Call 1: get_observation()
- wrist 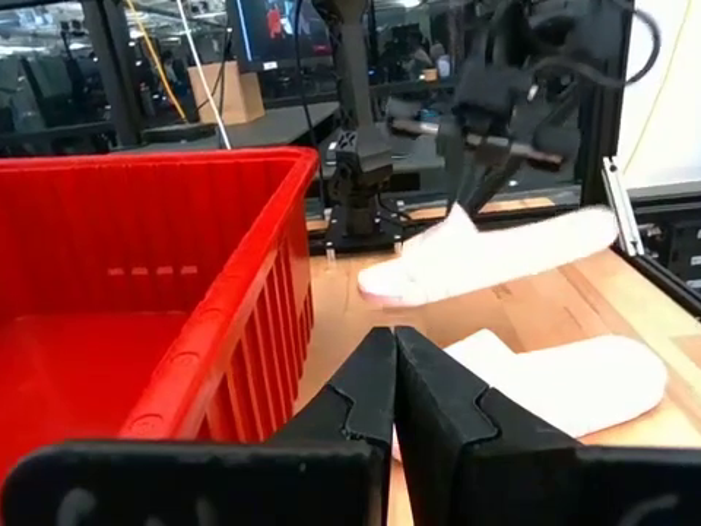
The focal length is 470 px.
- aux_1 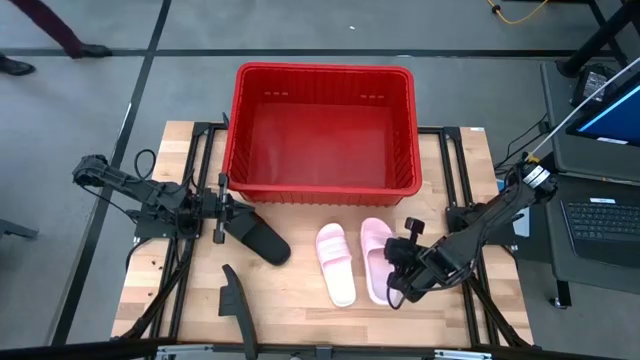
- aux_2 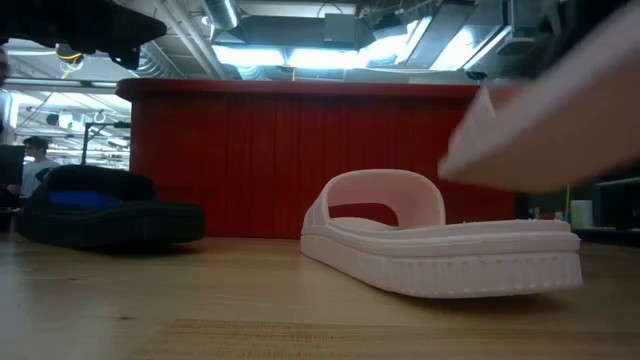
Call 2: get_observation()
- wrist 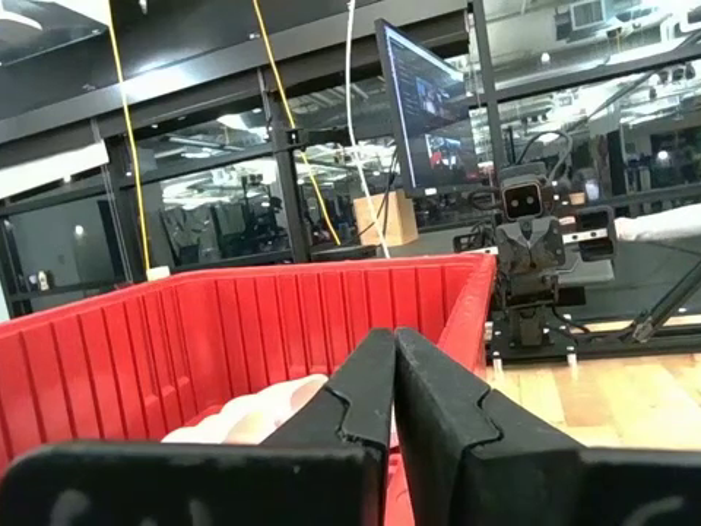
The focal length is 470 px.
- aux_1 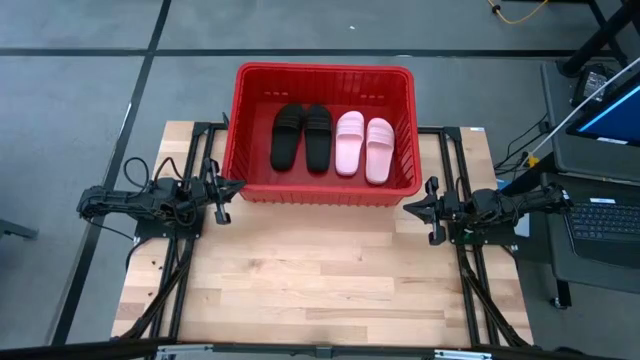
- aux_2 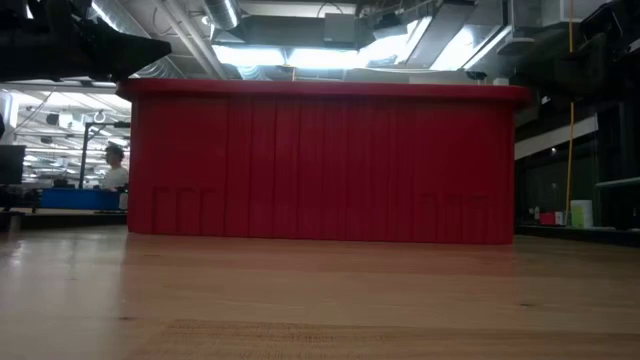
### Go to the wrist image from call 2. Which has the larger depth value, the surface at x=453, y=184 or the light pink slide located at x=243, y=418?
surface at x=453, y=184

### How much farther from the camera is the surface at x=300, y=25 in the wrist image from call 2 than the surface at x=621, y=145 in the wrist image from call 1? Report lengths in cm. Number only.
219.7

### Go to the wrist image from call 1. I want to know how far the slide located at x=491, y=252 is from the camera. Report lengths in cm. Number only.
43.0

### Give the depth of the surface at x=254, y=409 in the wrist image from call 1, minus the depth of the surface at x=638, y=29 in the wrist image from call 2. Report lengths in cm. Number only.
-279.9

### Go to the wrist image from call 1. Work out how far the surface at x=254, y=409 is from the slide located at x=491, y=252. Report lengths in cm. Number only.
26.2

